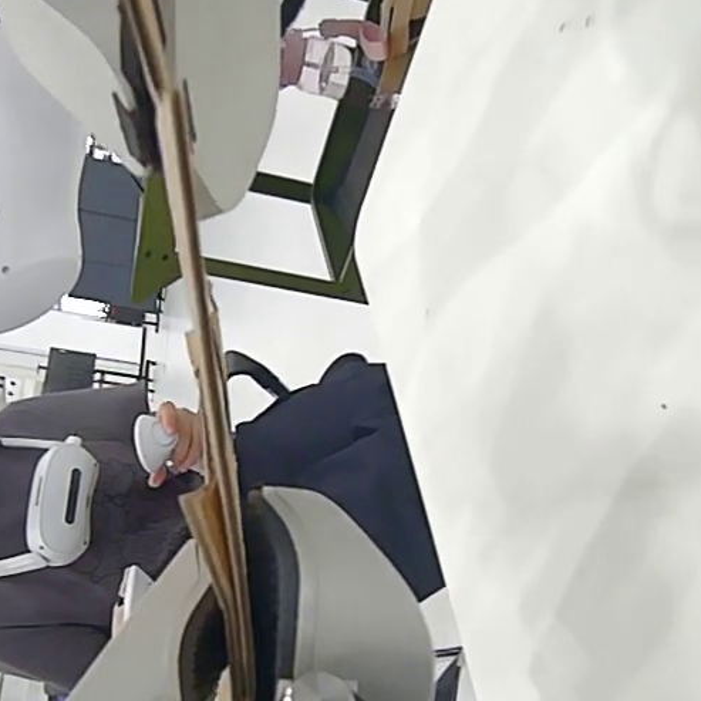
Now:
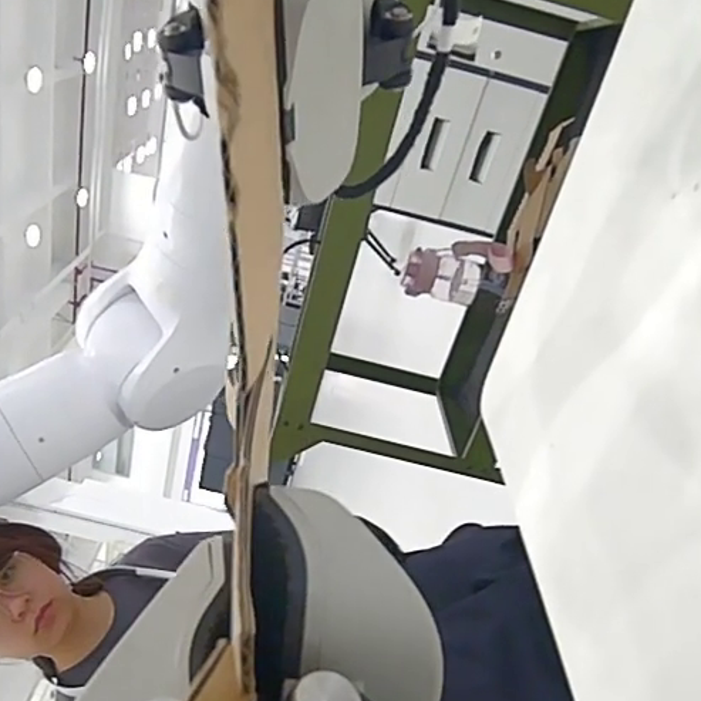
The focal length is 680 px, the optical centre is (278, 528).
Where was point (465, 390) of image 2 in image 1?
[340, 197]
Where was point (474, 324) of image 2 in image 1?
[347, 120]
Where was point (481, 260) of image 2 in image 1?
[352, 43]
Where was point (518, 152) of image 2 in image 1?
out of view
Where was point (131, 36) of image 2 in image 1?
out of view
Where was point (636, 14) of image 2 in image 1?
out of view
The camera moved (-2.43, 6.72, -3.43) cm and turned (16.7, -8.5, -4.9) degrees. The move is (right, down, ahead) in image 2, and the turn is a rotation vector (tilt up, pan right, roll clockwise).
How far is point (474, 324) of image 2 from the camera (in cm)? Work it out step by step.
Match in image 1: (347, 120)
Lens distortion: too large to triangulate
Depth by eye ≈ 115.5 cm
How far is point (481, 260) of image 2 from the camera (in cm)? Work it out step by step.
Match in image 1: (352, 43)
Lens distortion: too large to triangulate
Depth by eye ≈ 106.8 cm
